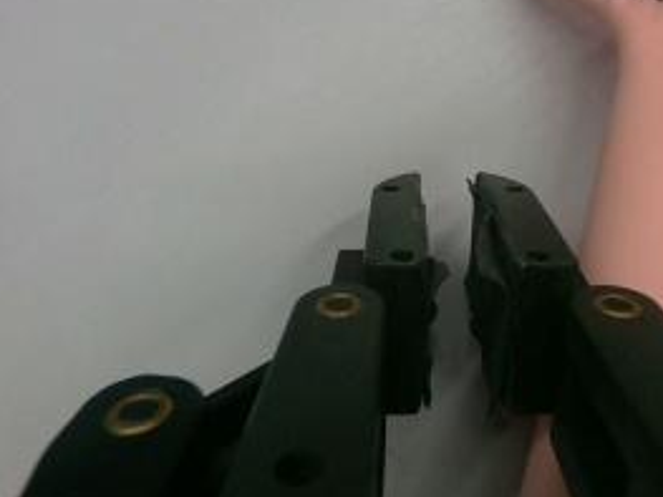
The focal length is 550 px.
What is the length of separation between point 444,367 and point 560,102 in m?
0.064

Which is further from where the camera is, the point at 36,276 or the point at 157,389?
the point at 36,276

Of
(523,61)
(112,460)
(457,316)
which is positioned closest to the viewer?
(112,460)

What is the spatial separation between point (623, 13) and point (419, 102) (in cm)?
4.5

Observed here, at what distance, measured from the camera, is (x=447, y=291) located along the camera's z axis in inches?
3.99

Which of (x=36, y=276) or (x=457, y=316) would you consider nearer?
(x=457, y=316)

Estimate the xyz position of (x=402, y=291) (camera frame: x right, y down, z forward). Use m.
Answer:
(0.010, 0.006, 0.079)

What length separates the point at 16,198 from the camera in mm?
136

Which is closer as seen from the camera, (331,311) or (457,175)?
(331,311)

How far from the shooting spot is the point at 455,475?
0.102m

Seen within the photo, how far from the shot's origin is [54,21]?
0.152m

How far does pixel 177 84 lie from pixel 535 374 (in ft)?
0.349

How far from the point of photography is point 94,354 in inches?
4.73

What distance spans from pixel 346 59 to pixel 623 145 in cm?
6.8

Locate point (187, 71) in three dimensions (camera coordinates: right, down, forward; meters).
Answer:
(-0.034, -0.043, 0.138)

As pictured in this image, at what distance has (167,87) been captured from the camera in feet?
0.452

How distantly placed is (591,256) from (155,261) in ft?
0.290

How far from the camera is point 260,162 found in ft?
0.412

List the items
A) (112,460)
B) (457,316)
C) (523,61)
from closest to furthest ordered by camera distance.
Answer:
(112,460) → (457,316) → (523,61)

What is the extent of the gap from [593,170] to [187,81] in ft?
0.314

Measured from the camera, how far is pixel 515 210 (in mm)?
86

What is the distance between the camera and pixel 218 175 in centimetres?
12.7

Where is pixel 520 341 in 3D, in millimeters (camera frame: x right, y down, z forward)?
(28, 14, 77)
